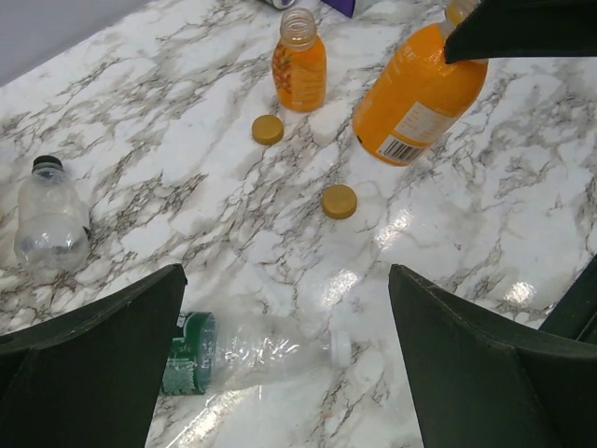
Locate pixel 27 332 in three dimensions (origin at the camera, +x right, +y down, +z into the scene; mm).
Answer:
(-62, 24, 82)

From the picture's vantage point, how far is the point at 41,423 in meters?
0.070

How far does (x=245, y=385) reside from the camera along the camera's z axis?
0.336 m

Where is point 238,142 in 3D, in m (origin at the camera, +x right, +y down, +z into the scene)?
(-0.079, -0.109, 0.461)

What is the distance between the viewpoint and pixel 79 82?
20.19 inches

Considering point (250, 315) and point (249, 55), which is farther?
point (249, 55)

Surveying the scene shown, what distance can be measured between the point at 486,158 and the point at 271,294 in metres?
0.304

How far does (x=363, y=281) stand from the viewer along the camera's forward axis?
1.258 ft

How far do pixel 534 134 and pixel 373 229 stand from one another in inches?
9.67

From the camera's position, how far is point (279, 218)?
416mm

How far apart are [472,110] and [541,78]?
0.116 meters

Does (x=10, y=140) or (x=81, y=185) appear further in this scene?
(x=10, y=140)

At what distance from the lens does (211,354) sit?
316 millimetres

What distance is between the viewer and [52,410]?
72 mm

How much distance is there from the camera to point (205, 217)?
0.419m

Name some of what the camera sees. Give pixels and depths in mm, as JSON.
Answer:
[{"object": "dark cap", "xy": [47, 160], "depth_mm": 425}, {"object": "green label", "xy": [190, 355], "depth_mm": 306}]

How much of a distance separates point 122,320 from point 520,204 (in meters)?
0.437

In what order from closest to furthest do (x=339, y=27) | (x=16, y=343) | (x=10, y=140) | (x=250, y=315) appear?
(x=16, y=343) → (x=250, y=315) → (x=10, y=140) → (x=339, y=27)
